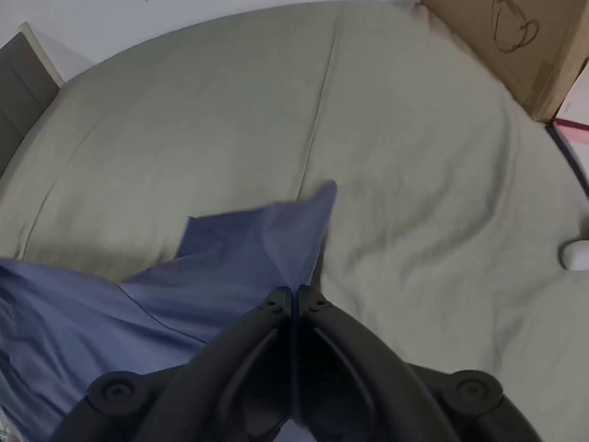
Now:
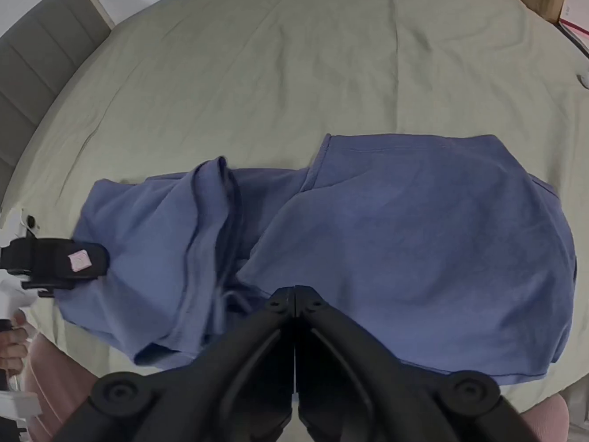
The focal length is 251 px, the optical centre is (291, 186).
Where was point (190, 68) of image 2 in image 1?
[80, 237]
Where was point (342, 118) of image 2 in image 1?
hidden
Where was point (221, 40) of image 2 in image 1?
[108, 196]
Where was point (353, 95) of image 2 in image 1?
hidden
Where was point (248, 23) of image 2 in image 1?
[137, 170]
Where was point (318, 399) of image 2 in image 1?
on the gripper
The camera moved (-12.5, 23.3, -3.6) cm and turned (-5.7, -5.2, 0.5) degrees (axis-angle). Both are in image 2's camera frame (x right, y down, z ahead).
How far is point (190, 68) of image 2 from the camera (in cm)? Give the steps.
Match in image 1: (80, 237)
Lens distortion: too large to triangulate
Depth: about 34.7 cm
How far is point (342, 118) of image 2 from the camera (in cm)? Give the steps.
Match in image 1: hidden, so can't triangulate
Depth: about 23.0 cm
